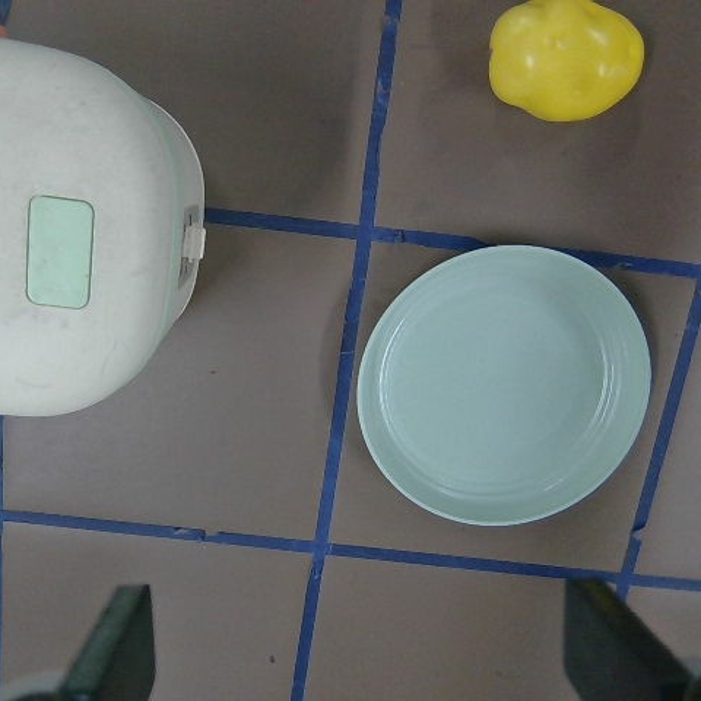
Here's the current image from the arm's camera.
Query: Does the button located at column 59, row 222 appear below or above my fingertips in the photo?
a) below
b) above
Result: b
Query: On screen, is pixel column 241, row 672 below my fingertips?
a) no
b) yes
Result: b
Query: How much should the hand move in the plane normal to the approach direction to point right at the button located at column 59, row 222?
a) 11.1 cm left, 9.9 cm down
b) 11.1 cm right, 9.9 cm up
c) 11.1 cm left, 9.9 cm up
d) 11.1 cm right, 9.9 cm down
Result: c
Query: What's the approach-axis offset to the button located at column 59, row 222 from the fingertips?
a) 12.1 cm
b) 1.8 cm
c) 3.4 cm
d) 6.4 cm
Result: a
